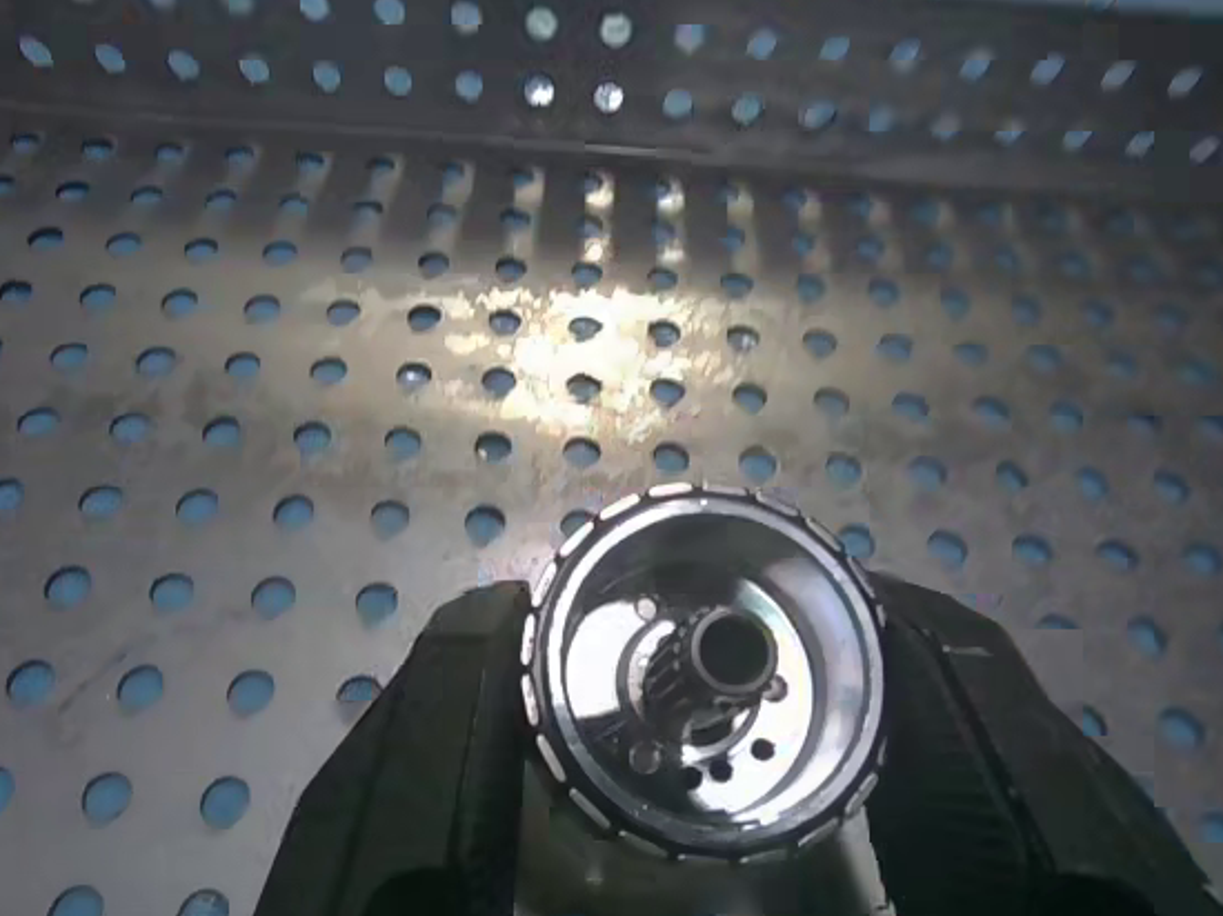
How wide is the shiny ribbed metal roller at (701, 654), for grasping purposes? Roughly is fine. 4 centimeters
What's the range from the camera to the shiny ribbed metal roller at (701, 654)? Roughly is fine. 9 centimeters
